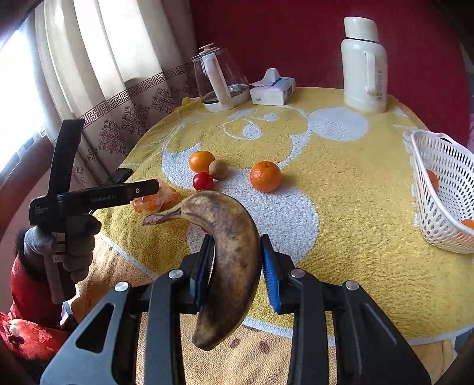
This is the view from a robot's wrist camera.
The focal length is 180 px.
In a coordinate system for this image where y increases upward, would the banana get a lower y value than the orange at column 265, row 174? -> yes
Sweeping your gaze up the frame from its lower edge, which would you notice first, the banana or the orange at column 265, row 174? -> the banana
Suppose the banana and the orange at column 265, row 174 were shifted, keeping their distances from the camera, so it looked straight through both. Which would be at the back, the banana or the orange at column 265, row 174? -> the orange
